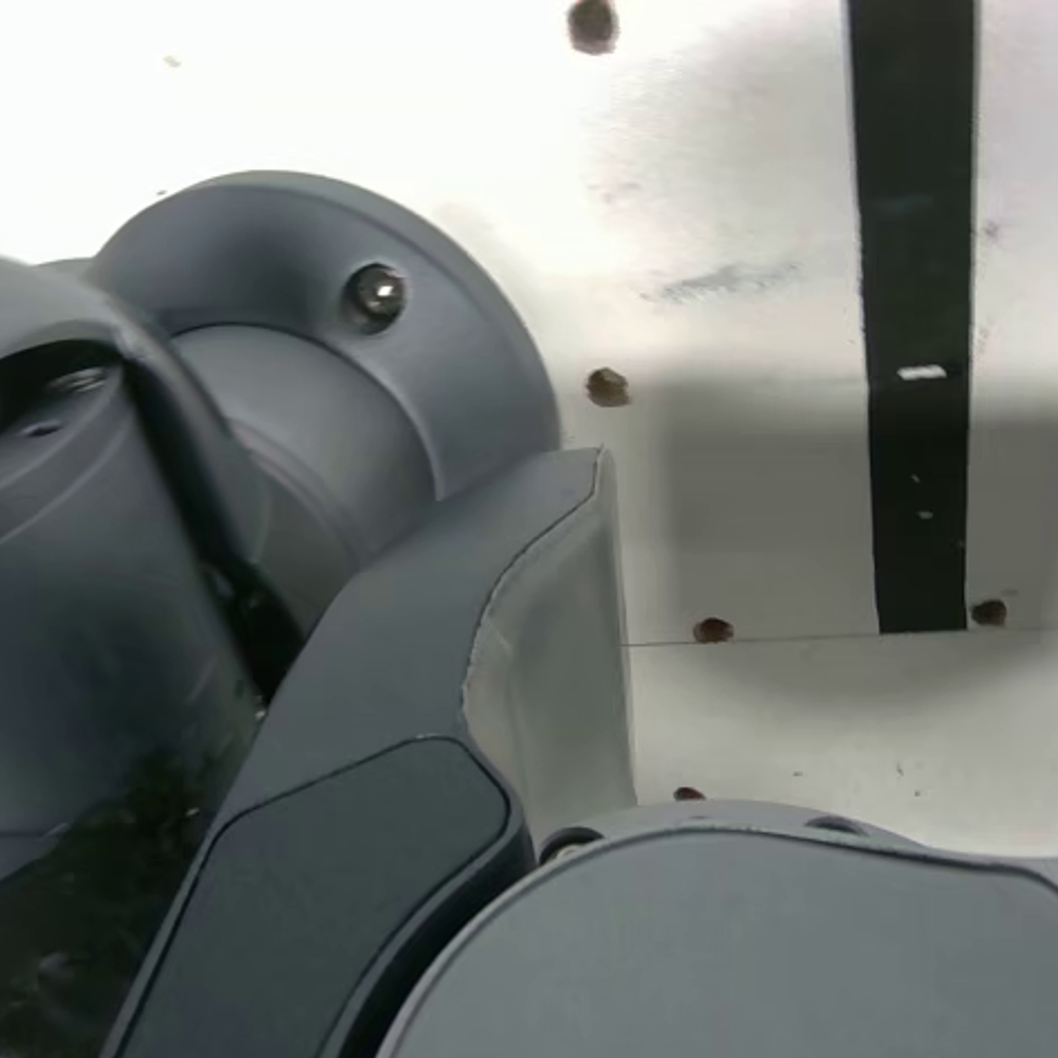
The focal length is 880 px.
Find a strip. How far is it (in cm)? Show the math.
Location: (915, 334)
Edge pixels: (864, 316), (971, 316)
Apparent span = 971 - 864 = 107 px
True span ~ 2.0 cm
Depth = focal length * true span / apparent span = 880 * 2.0 / 107 = 16.4 cm
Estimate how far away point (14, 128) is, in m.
0.167
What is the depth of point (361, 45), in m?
0.150
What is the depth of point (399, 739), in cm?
7.5
